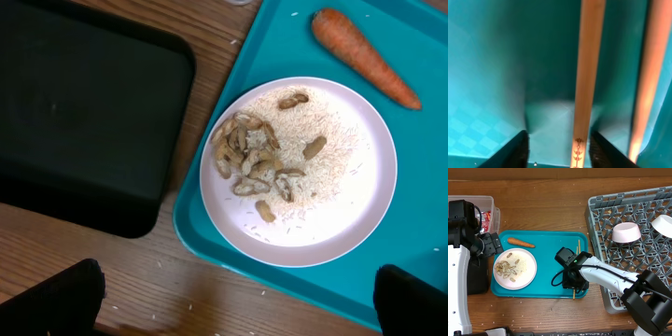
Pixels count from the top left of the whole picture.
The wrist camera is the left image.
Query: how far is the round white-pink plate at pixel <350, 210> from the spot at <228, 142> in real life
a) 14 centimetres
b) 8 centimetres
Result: a) 14 centimetres
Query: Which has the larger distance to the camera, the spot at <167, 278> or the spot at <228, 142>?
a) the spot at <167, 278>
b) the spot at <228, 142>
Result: a) the spot at <167, 278>
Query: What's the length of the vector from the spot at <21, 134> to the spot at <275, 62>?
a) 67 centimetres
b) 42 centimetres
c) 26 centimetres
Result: c) 26 centimetres
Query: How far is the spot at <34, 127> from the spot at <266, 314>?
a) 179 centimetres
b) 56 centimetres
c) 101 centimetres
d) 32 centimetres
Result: d) 32 centimetres
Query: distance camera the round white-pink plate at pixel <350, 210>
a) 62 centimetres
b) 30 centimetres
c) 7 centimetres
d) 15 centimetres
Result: b) 30 centimetres
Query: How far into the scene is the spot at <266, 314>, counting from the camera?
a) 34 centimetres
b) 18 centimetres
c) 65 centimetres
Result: a) 34 centimetres
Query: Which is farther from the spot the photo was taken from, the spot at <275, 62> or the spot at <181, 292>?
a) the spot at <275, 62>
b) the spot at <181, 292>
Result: b) the spot at <181, 292>
